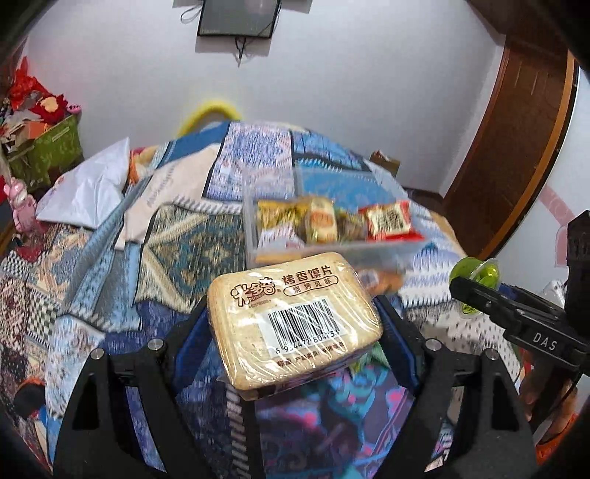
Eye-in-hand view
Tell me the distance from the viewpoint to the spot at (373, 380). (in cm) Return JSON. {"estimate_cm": 19.0}
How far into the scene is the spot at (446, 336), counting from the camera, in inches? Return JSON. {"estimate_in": 9.1}
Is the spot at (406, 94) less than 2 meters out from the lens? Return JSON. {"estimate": true}
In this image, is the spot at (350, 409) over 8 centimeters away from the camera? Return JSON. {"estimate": true}
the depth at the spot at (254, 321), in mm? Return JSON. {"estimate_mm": 88}
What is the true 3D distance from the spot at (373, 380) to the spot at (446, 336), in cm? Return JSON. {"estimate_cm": 12.8}
